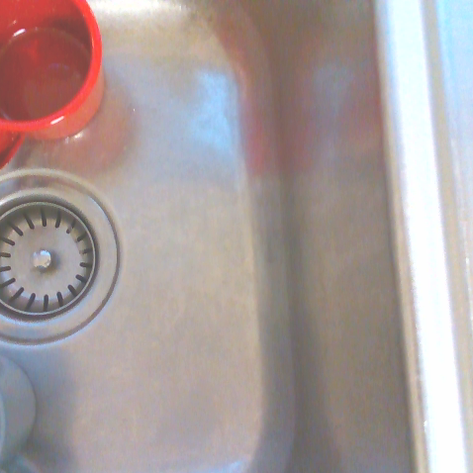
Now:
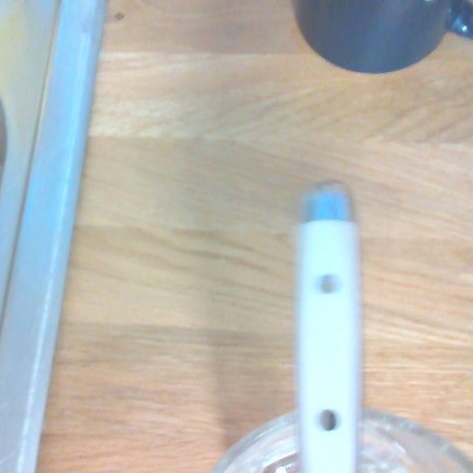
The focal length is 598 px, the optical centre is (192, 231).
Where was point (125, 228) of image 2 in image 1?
out of view
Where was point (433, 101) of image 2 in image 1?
out of view
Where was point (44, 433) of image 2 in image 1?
out of view
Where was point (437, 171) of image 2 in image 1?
out of view
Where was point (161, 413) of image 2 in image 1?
out of view
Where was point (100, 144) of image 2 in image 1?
out of view
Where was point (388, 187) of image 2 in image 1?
out of view
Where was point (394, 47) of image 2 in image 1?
out of view
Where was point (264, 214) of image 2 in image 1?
out of view
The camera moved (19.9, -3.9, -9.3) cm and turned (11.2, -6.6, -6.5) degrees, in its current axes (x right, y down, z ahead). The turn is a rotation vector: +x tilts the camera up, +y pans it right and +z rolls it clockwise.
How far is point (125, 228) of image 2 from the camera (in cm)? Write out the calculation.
Same point in image 1: out of view, so can't triangulate
Estimated depth ≈ 30.4 cm
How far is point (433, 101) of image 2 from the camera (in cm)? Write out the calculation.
Same point in image 1: out of view, so can't triangulate
Estimated depth ≈ 30.7 cm
